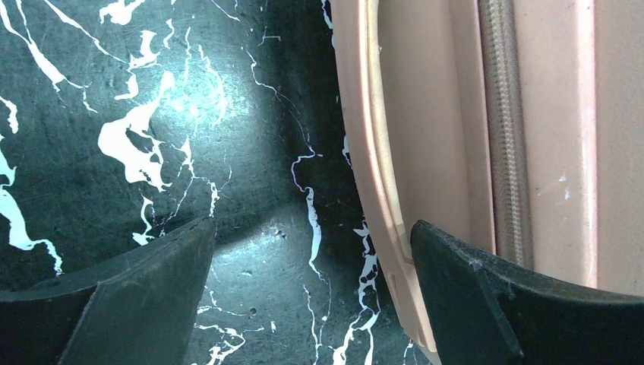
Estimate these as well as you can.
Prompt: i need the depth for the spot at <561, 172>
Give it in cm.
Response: About 11.3 cm from the camera.

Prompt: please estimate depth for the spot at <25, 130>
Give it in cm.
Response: Close to 13.8 cm.

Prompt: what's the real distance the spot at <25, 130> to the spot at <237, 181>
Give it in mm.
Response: It's about 94 mm.

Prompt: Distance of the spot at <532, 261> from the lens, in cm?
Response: Around 11.9 cm.

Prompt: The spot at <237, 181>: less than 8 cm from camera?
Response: no

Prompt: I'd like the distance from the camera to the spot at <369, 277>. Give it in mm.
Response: The depth is 237 mm.

